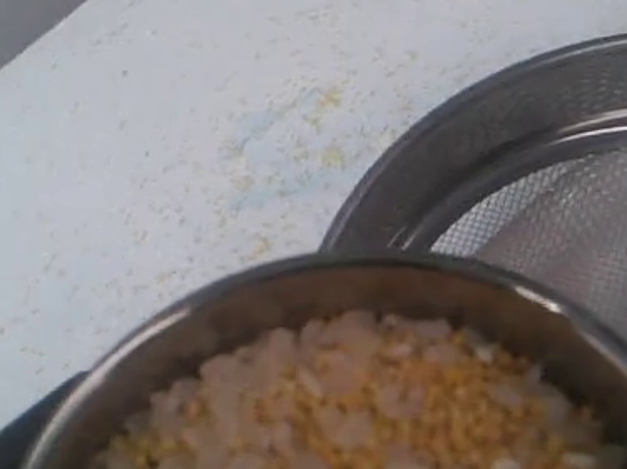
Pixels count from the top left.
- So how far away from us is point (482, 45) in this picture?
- 364 mm.
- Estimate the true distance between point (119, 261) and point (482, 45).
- 186 mm.
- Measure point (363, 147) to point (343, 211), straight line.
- 103 mm.
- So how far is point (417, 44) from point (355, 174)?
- 77 mm.
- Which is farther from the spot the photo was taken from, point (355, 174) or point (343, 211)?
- Point (355, 174).
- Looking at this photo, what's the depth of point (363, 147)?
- 351 mm.
